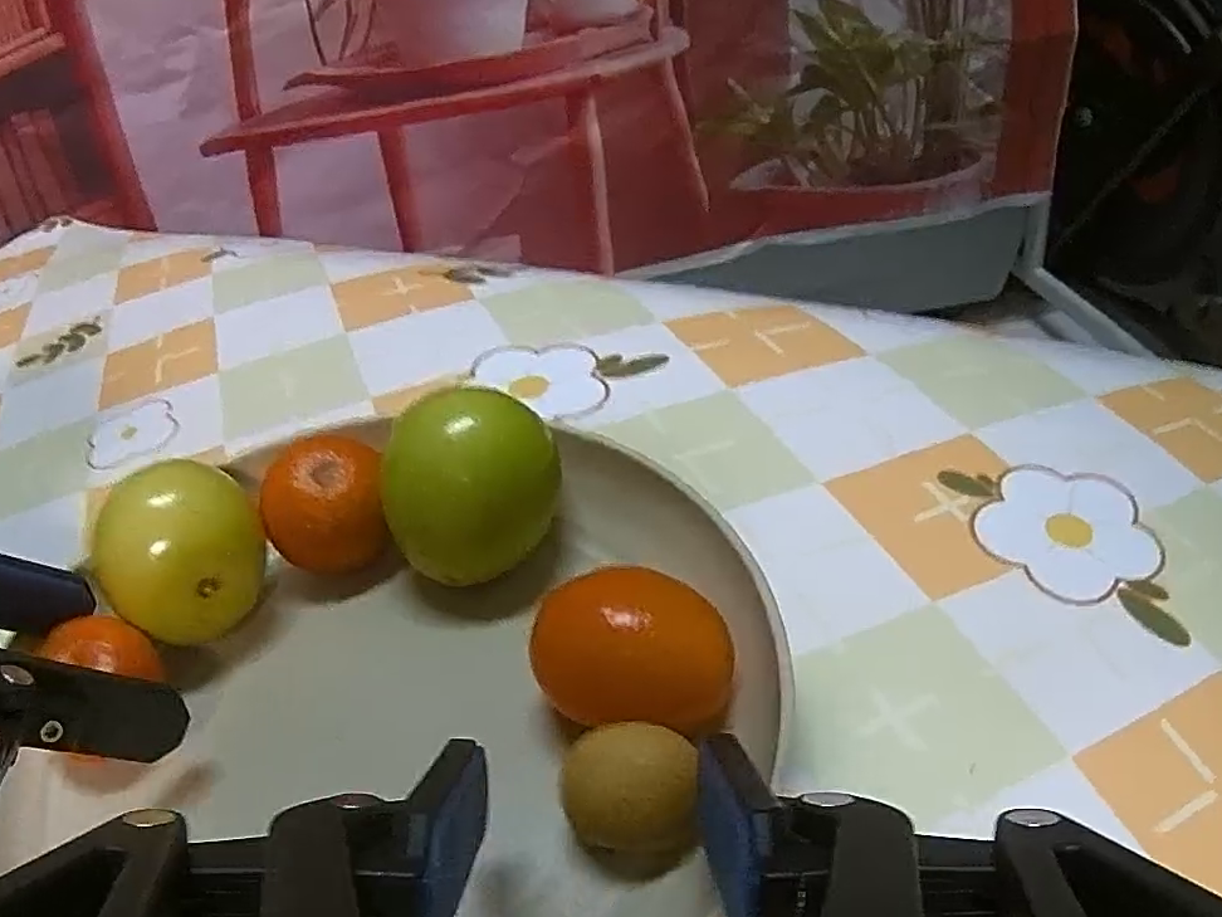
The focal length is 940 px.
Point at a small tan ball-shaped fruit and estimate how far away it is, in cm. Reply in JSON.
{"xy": [631, 780], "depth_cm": 17.2}
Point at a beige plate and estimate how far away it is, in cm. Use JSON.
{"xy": [337, 689], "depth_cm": 22.5}
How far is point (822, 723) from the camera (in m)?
0.21
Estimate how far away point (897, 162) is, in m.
0.97
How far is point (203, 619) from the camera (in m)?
0.22
